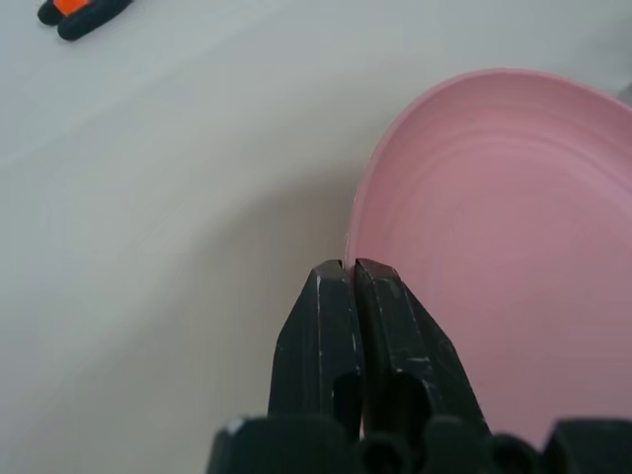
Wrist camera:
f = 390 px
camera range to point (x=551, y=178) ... 16.9 centimeters
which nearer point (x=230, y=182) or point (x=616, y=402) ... point (x=616, y=402)
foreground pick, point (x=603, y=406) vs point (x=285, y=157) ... point (x=603, y=406)
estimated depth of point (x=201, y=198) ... 21.2 centimeters
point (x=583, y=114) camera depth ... 16.7 centimeters
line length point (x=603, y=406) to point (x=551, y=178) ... 9.2 centimeters
